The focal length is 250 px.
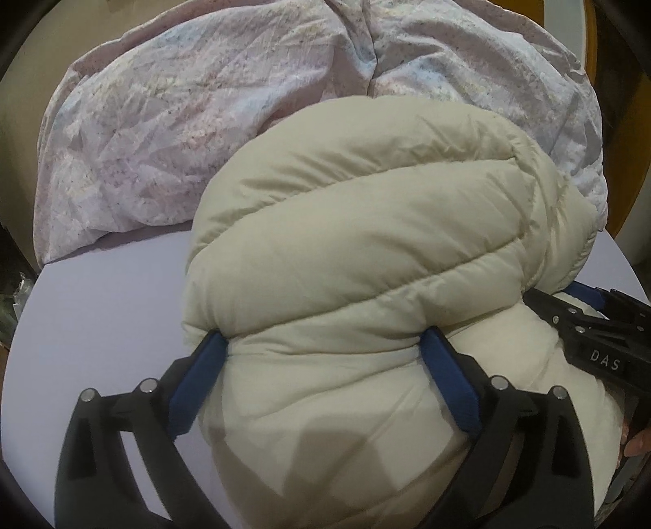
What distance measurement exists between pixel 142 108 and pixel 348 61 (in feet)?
0.759

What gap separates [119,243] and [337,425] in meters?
0.330

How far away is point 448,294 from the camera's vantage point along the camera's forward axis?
0.306 feet

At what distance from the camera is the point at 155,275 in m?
0.210

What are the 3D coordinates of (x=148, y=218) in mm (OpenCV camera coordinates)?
(-201, -53, 231)

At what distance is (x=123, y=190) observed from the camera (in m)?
0.206

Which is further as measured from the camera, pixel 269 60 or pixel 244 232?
pixel 269 60

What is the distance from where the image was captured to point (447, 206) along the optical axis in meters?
0.087

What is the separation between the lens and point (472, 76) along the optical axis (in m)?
0.191

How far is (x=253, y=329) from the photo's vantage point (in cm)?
9.8

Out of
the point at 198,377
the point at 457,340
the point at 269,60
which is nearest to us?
the point at 198,377

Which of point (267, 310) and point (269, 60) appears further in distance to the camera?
point (269, 60)

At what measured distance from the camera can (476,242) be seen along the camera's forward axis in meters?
0.091

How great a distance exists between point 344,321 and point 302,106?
22.2 centimetres

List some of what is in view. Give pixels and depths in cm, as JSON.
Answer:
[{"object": "cream puffer jacket", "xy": [358, 252], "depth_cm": 8.6}, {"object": "crumpled pink-and-blue patterned duvet", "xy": [204, 122], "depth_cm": 19.2}]

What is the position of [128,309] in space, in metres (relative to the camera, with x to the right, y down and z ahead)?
(-0.187, 0.042, 0.183)

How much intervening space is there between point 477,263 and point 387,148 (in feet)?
0.204

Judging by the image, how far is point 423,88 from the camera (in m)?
0.204
